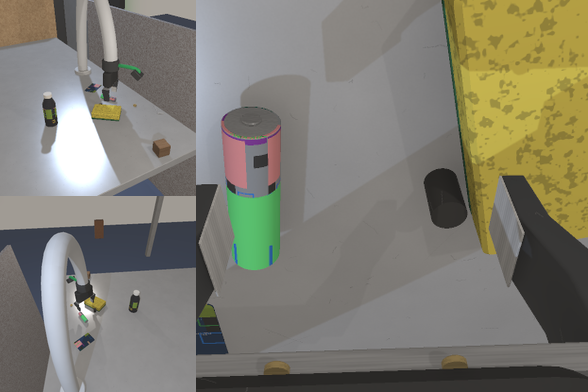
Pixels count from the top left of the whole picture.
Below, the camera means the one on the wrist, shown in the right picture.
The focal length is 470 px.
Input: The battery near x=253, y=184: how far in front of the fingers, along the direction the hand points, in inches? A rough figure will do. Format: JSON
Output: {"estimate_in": 1}
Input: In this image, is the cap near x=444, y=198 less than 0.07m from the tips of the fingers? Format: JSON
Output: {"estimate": true}
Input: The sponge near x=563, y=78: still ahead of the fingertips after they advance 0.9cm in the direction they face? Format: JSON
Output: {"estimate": true}
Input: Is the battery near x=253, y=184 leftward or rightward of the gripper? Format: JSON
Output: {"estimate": "left"}
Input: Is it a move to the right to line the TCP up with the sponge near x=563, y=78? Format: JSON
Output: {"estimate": true}
